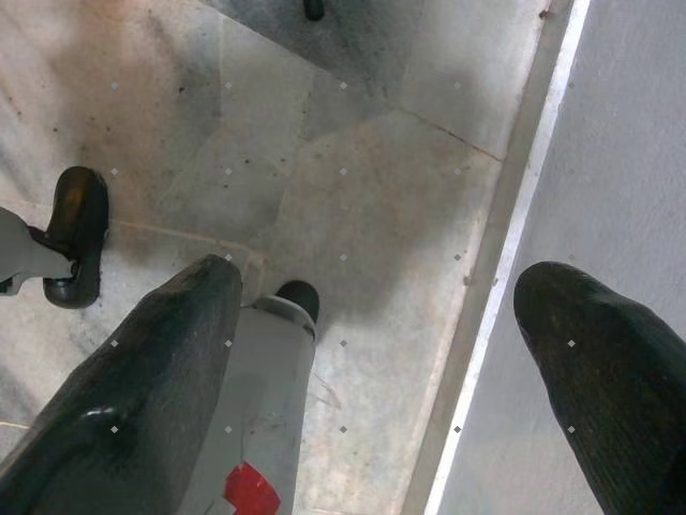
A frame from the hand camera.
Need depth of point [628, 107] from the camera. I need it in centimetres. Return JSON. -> {"estimate_cm": 40.5}
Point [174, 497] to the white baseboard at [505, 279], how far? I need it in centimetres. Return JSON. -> {"estimate_cm": 53.0}
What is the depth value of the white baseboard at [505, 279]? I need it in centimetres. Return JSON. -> {"estimate_cm": 54.6}
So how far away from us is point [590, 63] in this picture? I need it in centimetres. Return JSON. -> {"estimate_cm": 49.3}
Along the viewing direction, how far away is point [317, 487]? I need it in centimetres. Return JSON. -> {"estimate_cm": 64.7}
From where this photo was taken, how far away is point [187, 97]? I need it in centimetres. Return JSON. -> {"estimate_cm": 59.9}
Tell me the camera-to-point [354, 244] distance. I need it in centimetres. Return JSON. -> {"estimate_cm": 62.0}
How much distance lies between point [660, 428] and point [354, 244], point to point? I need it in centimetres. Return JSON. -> {"estimate_cm": 56.2}
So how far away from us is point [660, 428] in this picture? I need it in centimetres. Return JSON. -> {"estimate_cm": 6.0}
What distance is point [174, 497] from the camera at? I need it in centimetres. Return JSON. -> {"estimate_cm": 6.9}
